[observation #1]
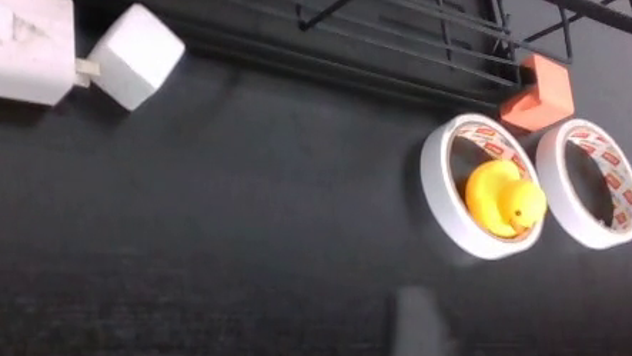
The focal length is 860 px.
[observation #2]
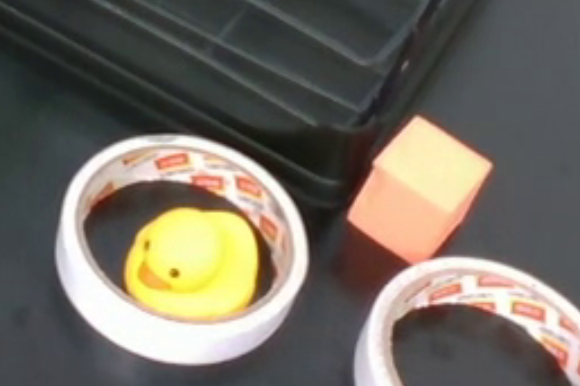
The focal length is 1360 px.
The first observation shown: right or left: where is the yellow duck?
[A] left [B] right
B
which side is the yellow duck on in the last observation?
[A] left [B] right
A
